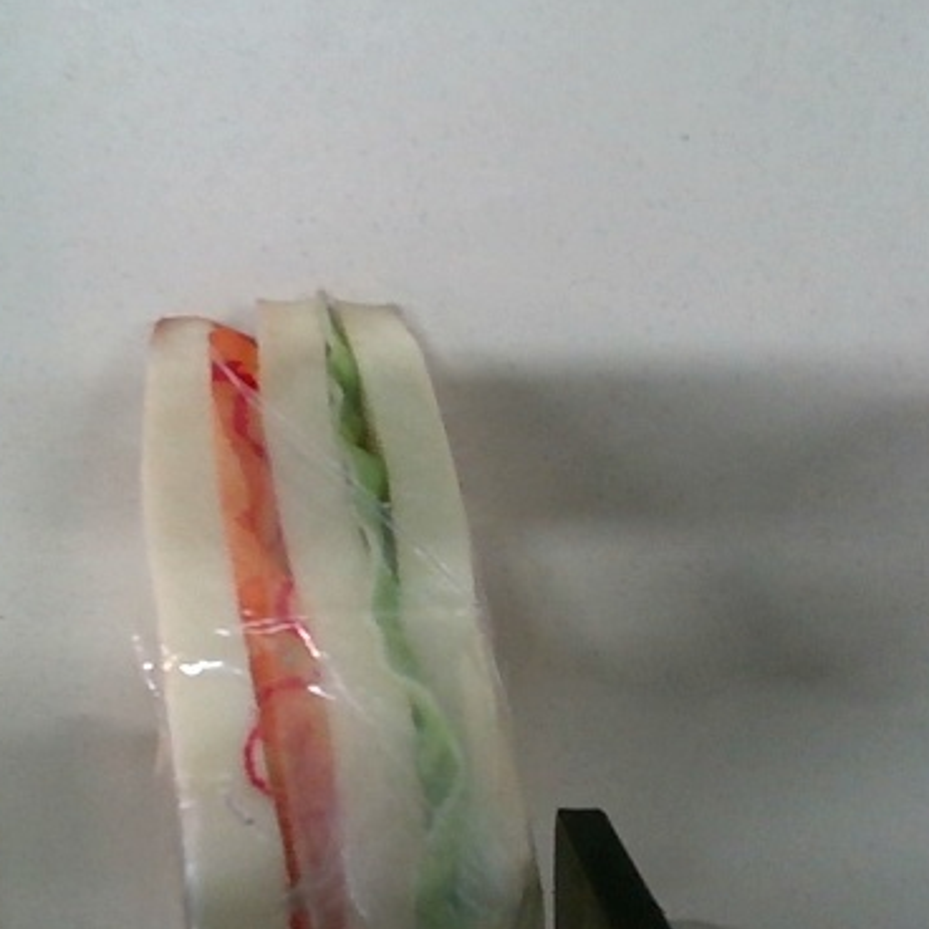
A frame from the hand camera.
Along the approach direction, how far is the cream tray at (730, 152) past the fingertips? A rough figure will do. Answer: around 2 centimetres
teleop check: sideways distance from claw to the cream tray at (730, 152)? A rough figure will do. Answer: right by 8 centimetres
What lateral correction lines the TCP up with the sandwich at (326, 682)? A rough figure will do. Answer: right by 1 centimetre
